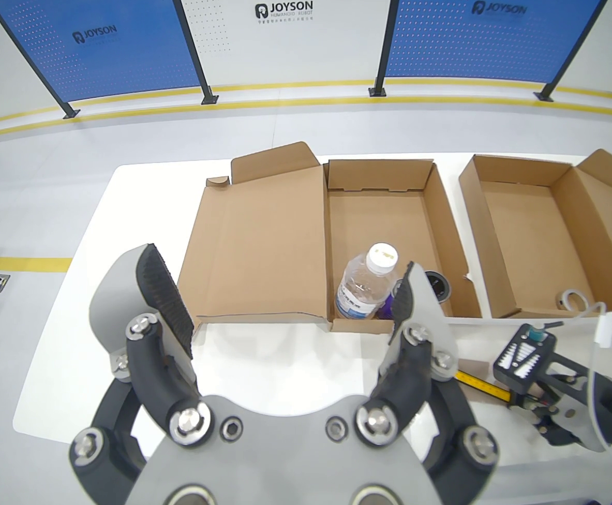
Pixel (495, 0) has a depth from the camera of 5 feet.
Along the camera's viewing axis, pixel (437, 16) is 6 feet out.
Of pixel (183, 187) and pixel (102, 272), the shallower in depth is pixel (102, 272).
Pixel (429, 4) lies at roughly 5 feet from the camera.
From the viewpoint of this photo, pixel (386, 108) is 7 feet away.
